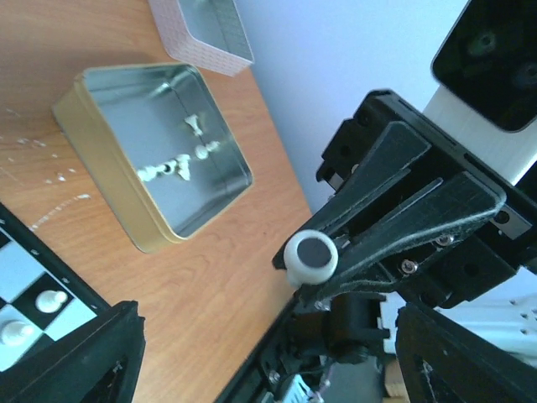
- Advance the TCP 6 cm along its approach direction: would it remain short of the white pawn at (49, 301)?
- yes
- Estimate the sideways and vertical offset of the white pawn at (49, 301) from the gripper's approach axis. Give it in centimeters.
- left 16.3 cm, down 9.6 cm
